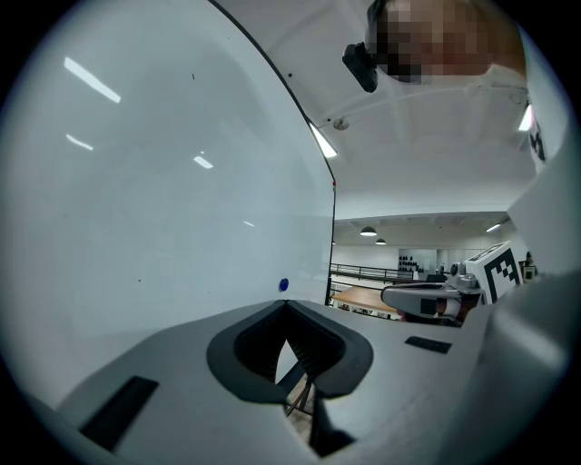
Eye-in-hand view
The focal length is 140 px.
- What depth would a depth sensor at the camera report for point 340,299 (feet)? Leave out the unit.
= 5.1
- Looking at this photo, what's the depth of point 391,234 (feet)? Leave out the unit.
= 20.8
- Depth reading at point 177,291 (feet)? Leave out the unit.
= 0.4
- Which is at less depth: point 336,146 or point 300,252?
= point 300,252
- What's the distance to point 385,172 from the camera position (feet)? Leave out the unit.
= 8.6
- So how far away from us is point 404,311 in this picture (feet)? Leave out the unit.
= 0.4
